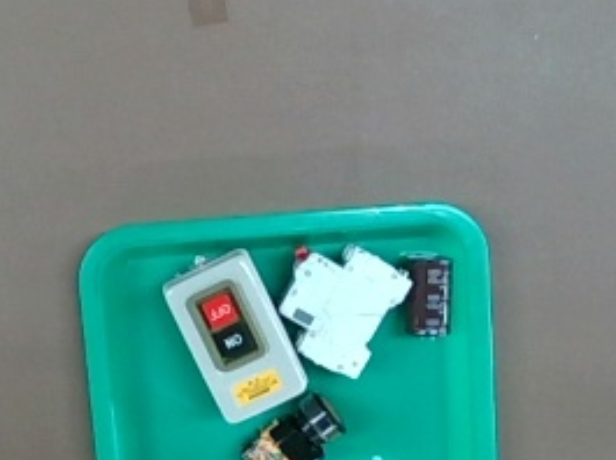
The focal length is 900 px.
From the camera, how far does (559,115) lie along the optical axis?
61.6 cm

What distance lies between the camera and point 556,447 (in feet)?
2.080

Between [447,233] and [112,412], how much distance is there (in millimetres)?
248

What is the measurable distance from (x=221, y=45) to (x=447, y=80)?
149mm

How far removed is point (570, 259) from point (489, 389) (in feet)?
0.345

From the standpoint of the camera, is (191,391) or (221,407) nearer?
(221,407)

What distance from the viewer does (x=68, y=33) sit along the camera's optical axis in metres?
0.580

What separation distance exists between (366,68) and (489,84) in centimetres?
8.2

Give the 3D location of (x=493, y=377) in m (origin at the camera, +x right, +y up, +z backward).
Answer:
(0.125, -0.101, -0.620)

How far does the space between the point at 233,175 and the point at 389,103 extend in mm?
112

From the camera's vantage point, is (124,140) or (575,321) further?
(575,321)

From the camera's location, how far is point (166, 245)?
1.904 ft

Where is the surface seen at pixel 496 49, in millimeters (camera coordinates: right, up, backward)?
(121, 116, -608)

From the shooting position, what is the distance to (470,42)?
1.990 feet

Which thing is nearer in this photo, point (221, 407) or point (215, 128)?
point (221, 407)

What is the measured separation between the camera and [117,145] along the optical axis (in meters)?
0.588

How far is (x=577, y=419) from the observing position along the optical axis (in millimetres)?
634

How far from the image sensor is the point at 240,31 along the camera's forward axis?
1.939 ft

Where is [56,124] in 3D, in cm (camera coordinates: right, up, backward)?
(-16.4, 6.9, -58.3)

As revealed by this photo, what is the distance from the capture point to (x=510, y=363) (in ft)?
2.054

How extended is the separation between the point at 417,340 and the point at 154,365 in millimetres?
178
